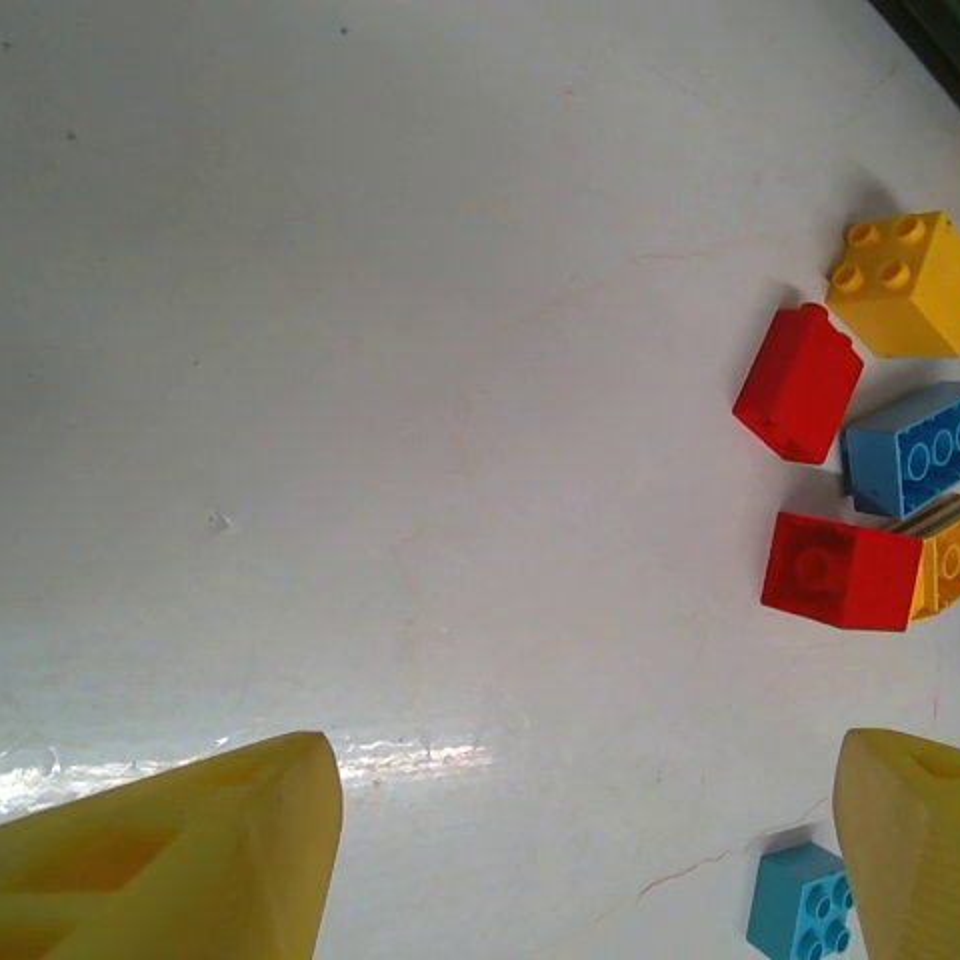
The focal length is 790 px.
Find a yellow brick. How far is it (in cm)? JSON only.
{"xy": [907, 281], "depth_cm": 24.1}
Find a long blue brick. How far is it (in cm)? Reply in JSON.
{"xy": [925, 441], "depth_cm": 27.4}
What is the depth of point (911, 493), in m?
0.272
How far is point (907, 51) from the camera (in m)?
0.274
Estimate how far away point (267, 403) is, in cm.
15.9
